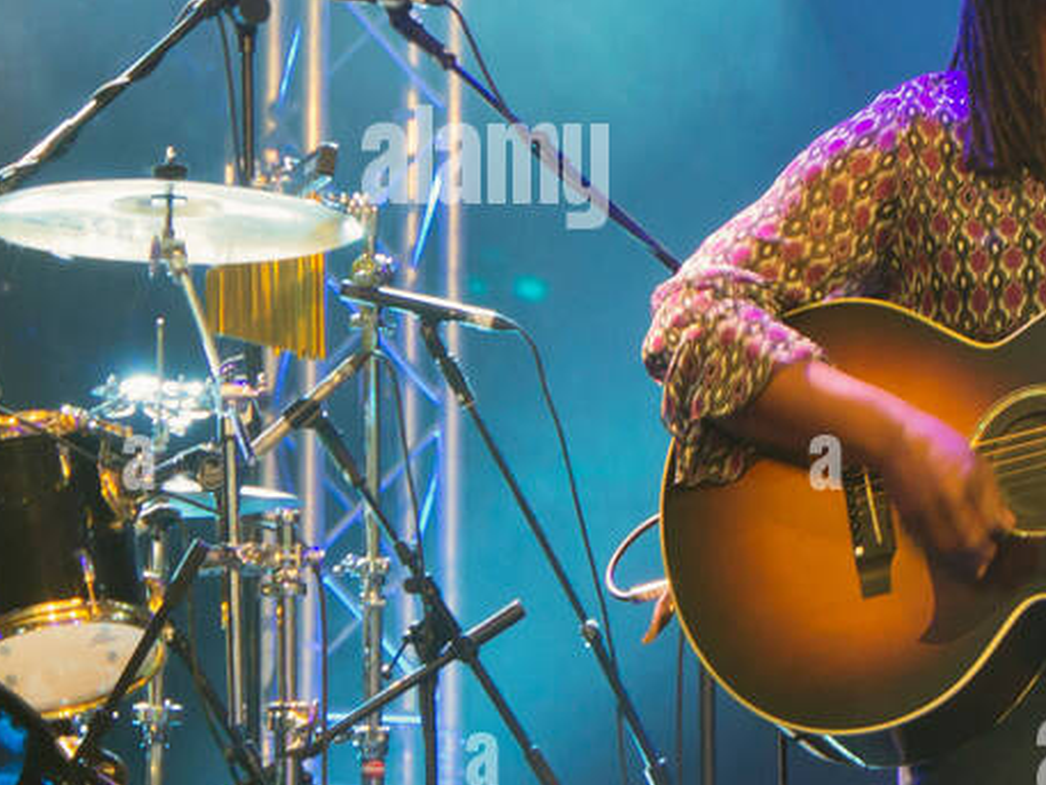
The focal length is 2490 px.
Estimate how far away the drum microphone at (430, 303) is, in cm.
499.6
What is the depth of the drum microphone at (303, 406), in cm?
501.2
